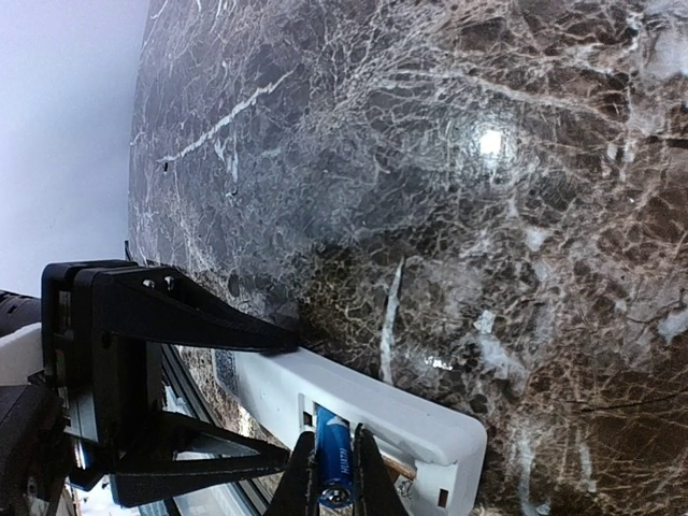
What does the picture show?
Black gripper fingers hold a blue battery at a white plastic device, over a glossy brown marbled surface.
camera to the blue battery at [333, 463] distance pls
Roughly is fine. Spell it out.
Three inches
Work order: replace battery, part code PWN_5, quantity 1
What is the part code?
The part code is PWN_5.
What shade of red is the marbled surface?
Brown
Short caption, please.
Robot gripper handling a battery
